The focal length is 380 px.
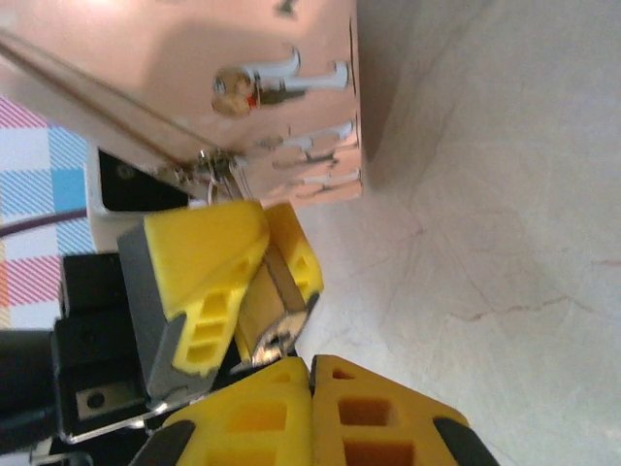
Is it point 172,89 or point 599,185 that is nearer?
point 172,89

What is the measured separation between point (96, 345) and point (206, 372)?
0.147 feet

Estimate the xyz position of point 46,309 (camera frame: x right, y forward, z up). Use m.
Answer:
(-0.507, 0.736, -0.146)

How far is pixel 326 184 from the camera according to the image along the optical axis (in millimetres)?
192

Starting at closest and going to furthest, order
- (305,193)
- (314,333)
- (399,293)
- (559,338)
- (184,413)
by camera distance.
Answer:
(184,413) → (559,338) → (305,193) → (399,293) → (314,333)

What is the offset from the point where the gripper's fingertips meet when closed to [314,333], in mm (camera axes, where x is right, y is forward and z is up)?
(8, 294, -65)

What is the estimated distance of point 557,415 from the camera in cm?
14.3

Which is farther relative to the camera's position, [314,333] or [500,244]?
[314,333]

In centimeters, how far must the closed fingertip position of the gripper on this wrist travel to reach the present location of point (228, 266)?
3.8

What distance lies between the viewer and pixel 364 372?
3.17 inches

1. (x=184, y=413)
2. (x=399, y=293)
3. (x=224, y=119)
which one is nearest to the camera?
(x=184, y=413)

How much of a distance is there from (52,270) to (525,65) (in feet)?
2.79

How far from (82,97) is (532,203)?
6.01 inches

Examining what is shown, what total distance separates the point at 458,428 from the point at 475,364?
136mm

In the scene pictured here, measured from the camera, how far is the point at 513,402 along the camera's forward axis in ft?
0.53

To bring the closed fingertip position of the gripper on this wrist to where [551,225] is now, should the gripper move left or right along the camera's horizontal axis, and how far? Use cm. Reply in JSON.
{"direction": "right", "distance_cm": 8.8}

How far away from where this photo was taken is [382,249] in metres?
0.25

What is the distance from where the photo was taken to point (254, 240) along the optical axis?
10.9 centimetres

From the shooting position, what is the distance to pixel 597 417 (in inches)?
5.11

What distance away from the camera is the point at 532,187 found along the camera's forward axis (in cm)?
14.4

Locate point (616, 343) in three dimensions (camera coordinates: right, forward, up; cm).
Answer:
(10.0, 12.2, -3.5)

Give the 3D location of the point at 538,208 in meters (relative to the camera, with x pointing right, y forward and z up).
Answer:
(0.087, 0.142, 0.010)

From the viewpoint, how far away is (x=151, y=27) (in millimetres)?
82

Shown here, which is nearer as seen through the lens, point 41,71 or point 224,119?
point 41,71

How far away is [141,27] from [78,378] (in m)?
0.12

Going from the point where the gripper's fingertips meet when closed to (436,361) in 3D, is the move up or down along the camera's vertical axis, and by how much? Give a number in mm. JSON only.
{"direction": "down", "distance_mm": 35}

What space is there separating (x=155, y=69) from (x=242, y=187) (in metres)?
0.08
